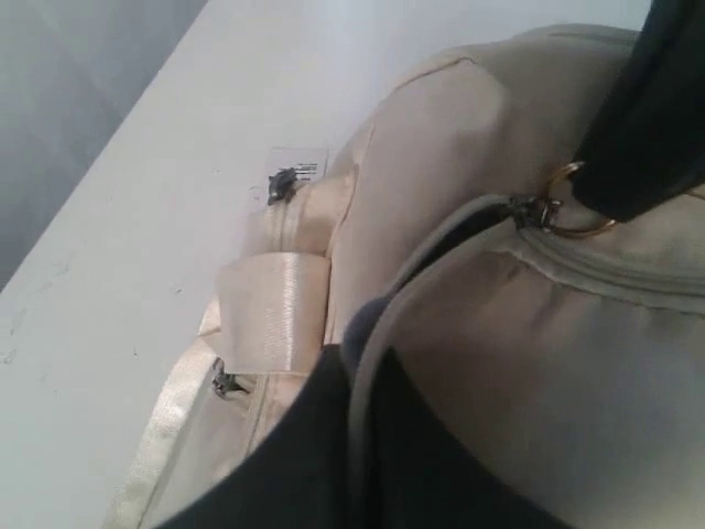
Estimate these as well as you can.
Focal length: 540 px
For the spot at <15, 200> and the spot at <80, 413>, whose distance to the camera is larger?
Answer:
spot at <15, 200>
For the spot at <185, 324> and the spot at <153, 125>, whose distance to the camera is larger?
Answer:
spot at <153, 125>
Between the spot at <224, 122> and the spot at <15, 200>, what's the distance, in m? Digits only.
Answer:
0.203
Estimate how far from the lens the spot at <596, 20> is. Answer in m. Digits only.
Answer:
0.511
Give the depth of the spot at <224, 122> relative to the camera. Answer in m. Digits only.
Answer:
0.534
